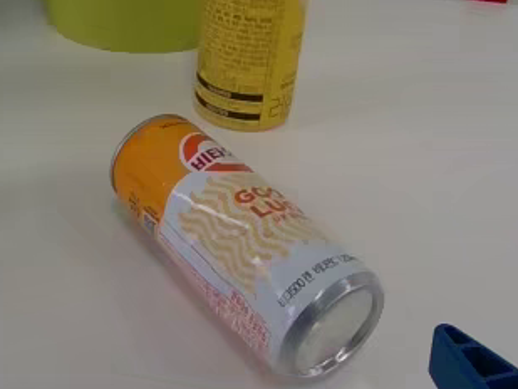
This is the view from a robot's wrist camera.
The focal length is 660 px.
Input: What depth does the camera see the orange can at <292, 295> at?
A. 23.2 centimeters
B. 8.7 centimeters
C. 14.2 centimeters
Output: A
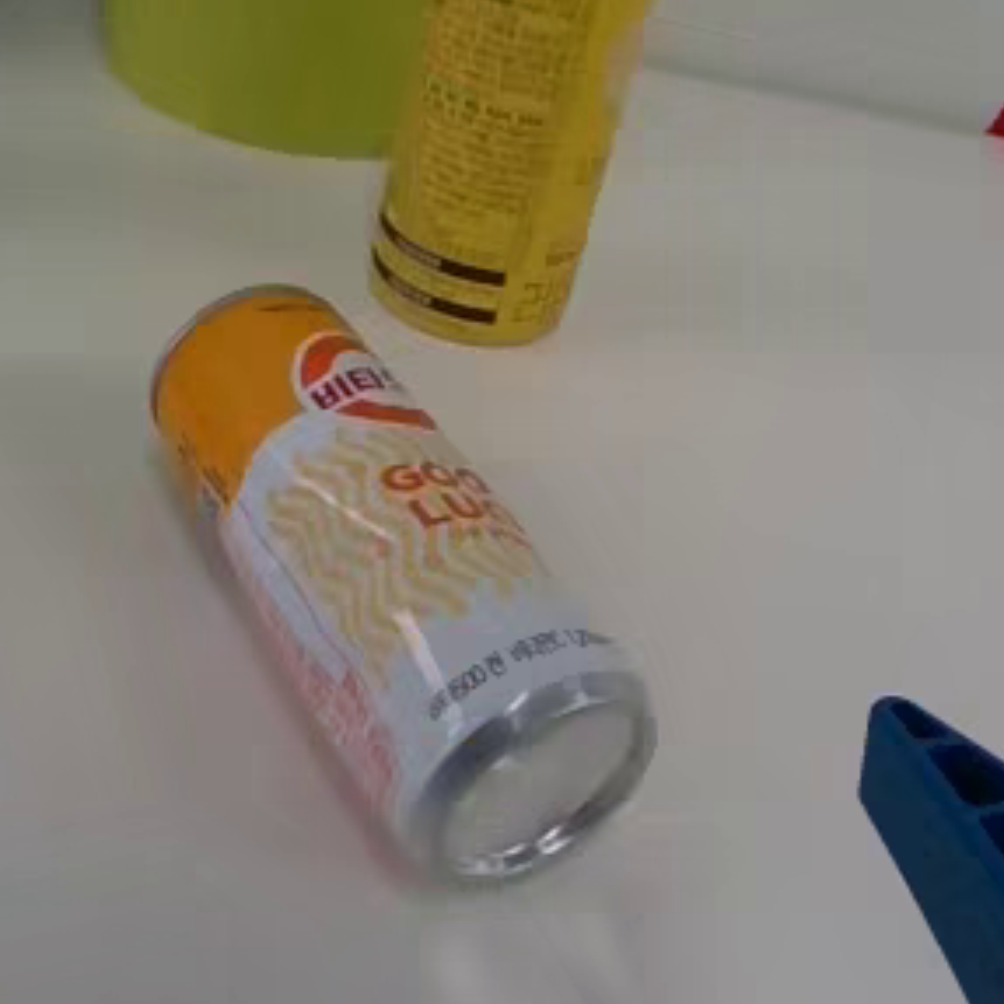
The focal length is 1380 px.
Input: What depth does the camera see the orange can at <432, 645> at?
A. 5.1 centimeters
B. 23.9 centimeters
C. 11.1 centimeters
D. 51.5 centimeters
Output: B
